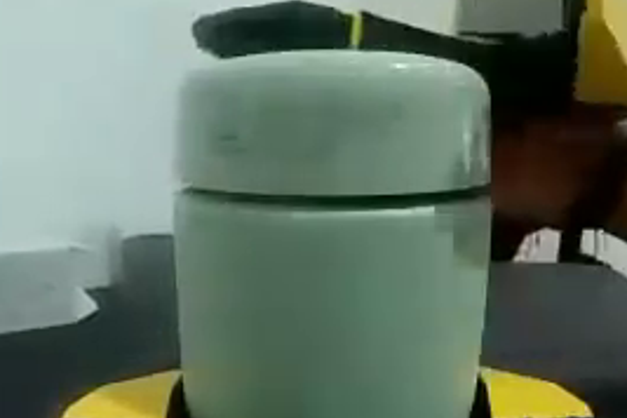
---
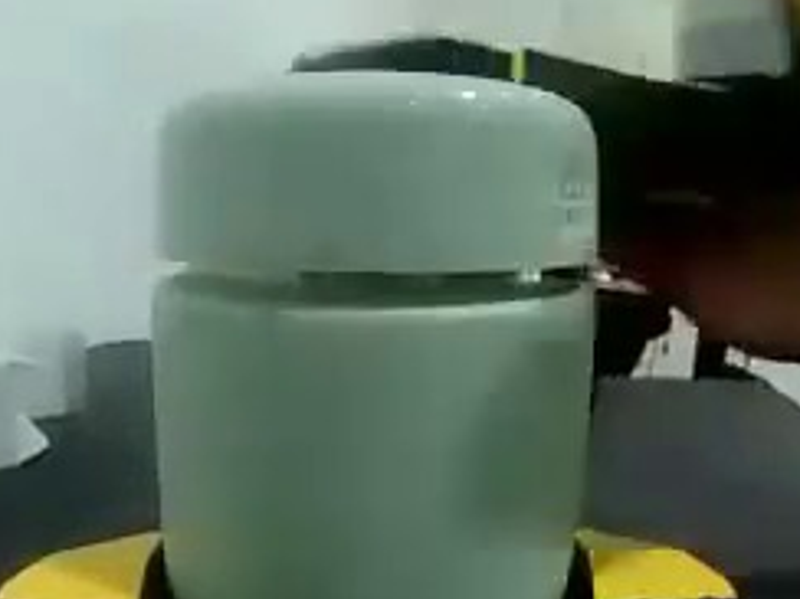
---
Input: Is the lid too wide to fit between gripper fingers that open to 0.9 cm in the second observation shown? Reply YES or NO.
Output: YES.
